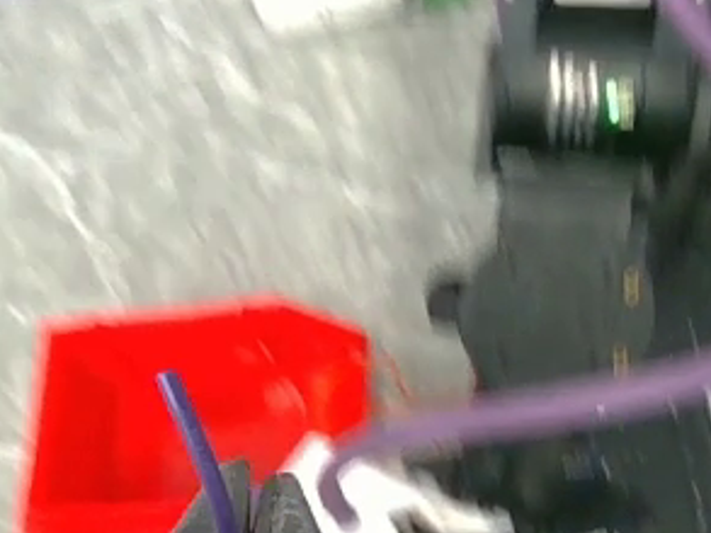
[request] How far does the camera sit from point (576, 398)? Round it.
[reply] 28 cm.
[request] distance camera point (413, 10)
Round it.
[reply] 70 cm.
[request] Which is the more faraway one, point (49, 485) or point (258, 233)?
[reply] Point (258, 233).
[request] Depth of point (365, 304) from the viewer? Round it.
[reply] 59 cm.
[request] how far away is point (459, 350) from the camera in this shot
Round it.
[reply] 57 cm.
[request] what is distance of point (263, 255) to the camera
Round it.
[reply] 62 cm.
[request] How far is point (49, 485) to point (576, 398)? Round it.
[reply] 33 cm.
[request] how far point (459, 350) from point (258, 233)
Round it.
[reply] 16 cm.
